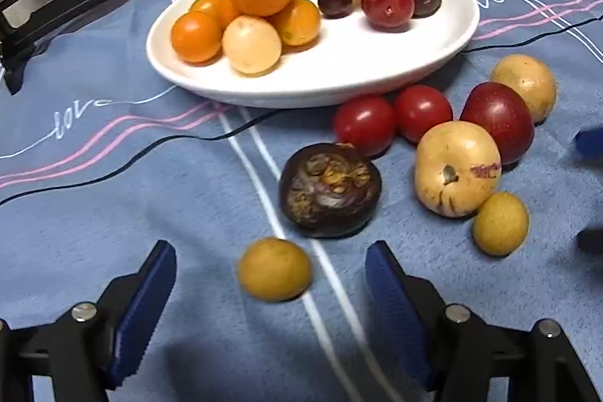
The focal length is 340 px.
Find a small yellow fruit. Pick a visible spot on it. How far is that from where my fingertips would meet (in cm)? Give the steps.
Where the fingertips would meet: pixel (268, 244), depth ≈ 13.1 cm
Small yellow fruit: pixel (274, 269), depth ≈ 12.3 cm
Ahead = object depth − fingertip depth = 12.3 − 13.1 = -0.8 cm
Right of the fingertips ≈ 0.2 cm
Down from the fingertips ≈ 0.8 cm
Distance = √(ahead² + right² + down²) = √((-0.8)² + 0.2² + 0.8²) = 1.1 cm
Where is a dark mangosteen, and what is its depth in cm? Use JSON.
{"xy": [329, 189], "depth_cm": 13.8}
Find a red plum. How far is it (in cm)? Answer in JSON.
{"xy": [387, 4], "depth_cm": 21.0}
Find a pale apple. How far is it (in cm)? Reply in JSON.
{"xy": [457, 168], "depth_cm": 12.2}
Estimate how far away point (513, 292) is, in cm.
10.6
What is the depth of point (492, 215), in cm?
11.5
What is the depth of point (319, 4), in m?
0.25
